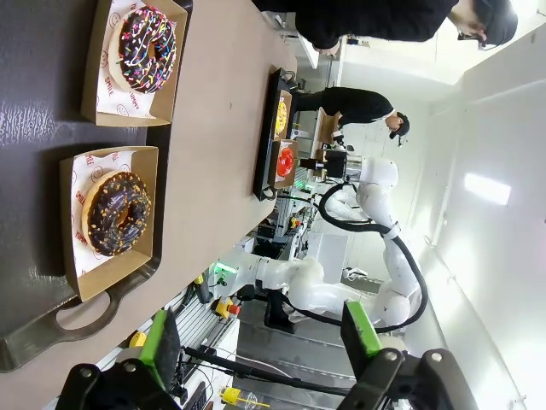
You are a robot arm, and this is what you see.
Operator: Find which of the spot at pixel 365,390 and the spot at pixel 473,356 lies farther from the camera. Tell me briefly.
Robot: The spot at pixel 473,356, by depth.
Operator: What is the depth value of the spot at pixel 299,341? Give it in meters. Roughly is fine. Answer in a sentence.
Robot: It's 4.2 m away.
Operator: Estimate depth: the spot at pixel 511,131. Give it in meters. Roughly is fine. Tell me briefly.
Robot: About 2.2 m.
Operator: Relative to the camera, is the spot at pixel 479,241 nearer than the spot at pixel 174,121?
Robot: No.
Operator: The spot at pixel 299,232 is how far from the camera? Give it in meters. Roughly is fine. Tell me briefly.
Robot: Around 2.9 m.
